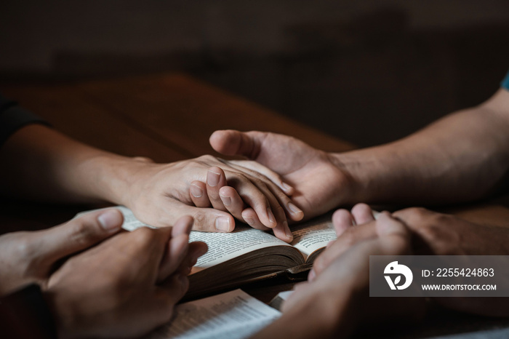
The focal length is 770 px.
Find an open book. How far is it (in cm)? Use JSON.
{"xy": [250, 254], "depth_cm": 67.7}
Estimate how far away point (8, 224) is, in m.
0.846
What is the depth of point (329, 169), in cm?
84.1
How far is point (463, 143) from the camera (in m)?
0.908
